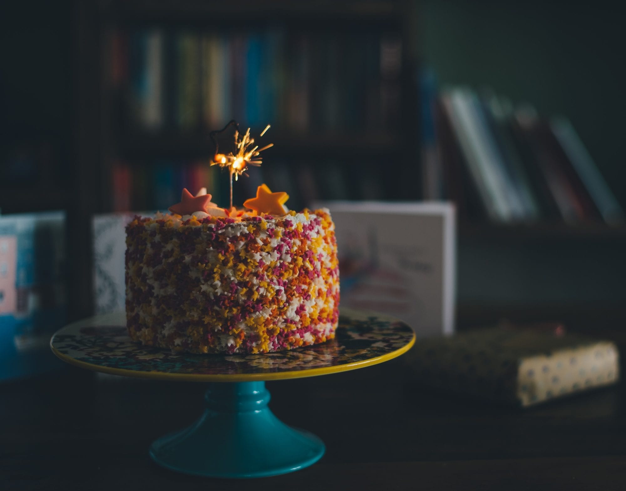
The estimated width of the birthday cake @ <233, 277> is 155 mm.
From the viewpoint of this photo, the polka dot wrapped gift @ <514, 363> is 775 mm away.
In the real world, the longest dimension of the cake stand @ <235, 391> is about 256 mm.
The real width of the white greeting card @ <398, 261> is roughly 162 mm.
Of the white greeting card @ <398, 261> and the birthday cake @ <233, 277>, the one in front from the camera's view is the birthday cake.
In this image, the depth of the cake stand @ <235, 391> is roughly 682 mm.
